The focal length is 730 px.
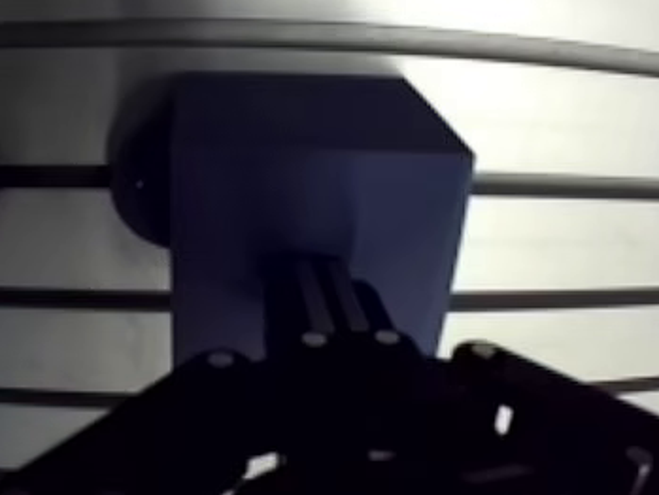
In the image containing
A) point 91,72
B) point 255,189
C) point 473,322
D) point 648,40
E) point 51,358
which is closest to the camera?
point 255,189

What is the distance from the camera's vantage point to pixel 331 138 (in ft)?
0.588

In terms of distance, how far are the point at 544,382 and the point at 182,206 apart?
0.302 ft

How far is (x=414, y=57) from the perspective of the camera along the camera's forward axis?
23.4 cm

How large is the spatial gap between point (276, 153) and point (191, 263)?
0.035 meters

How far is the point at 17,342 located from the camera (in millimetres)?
264

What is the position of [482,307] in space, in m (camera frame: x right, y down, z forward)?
(0.062, 0.024, 0.290)

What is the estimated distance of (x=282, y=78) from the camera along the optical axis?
223mm

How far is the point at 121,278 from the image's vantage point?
257 millimetres

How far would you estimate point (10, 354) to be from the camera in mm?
266

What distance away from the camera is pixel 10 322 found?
0.259 meters

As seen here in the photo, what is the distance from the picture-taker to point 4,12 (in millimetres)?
203

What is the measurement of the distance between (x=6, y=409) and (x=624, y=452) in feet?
0.822

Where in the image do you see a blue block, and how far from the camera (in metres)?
[318,178], 0.173 metres

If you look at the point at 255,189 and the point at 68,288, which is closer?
the point at 255,189

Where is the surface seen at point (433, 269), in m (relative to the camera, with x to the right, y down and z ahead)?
(0.027, 0.006, 0.189)

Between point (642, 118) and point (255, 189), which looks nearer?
point (255, 189)

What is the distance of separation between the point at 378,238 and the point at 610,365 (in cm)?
18.8
